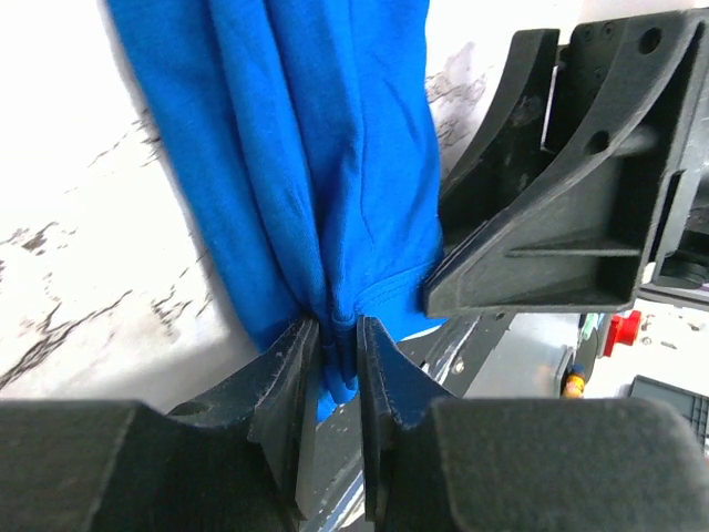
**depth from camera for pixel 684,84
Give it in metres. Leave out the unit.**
0.133

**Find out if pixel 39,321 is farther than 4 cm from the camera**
yes

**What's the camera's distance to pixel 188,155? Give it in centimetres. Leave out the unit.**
10.5

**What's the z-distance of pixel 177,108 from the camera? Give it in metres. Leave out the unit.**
0.101

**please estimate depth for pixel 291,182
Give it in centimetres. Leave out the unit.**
11.9

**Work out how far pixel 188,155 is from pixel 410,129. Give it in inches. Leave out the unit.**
3.1

